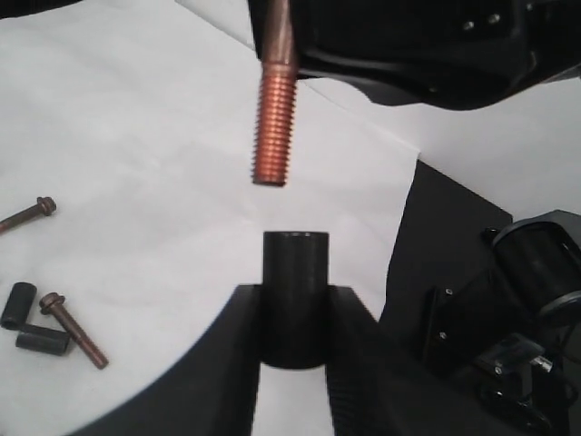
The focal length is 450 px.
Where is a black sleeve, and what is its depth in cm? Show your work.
Pixel: (295, 301)
Opposite edges: (294, 232), (294, 369)
Size in pixels = 369 - 232 = 137 px
True size ~ 3.3 cm
Depth = focal length * true size / size in pixels = 450 * 3.3 / 137 = 10.8 cm
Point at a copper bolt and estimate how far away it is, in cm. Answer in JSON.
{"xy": [273, 127], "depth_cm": 11.7}
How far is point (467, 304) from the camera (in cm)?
47.5
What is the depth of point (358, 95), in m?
0.766
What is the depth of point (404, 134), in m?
0.768
